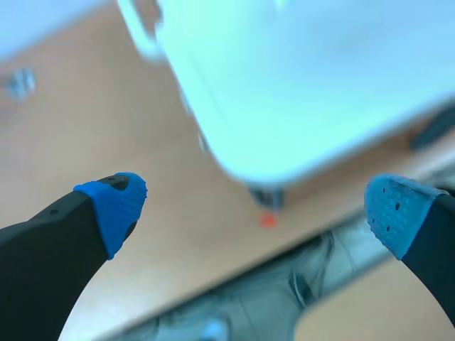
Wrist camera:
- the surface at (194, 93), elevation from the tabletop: 23 centimetres
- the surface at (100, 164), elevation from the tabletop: 0 centimetres
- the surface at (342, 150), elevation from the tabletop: 23 centimetres
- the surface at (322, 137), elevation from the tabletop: 23 centimetres
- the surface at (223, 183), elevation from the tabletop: 0 centimetres
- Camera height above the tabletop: 46 centimetres
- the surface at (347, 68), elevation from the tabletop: 23 centimetres
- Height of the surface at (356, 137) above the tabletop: 23 centimetres
